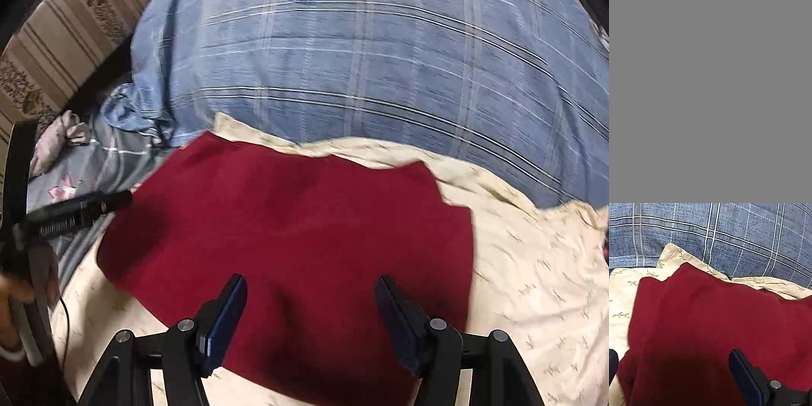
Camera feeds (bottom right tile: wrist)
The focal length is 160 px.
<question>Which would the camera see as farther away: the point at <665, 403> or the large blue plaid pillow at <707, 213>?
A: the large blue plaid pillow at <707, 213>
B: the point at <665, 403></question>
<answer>A</answer>
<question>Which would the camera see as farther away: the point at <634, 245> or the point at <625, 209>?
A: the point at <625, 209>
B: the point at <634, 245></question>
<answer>B</answer>
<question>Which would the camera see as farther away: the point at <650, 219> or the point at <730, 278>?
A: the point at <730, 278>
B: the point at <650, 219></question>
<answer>A</answer>
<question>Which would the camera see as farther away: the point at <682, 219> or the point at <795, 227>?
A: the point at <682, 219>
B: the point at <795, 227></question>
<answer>B</answer>
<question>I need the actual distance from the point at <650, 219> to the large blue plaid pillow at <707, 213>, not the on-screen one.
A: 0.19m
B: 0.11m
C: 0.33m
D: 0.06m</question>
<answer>B</answer>
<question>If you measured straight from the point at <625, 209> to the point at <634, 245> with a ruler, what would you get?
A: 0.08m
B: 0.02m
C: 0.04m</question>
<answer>A</answer>
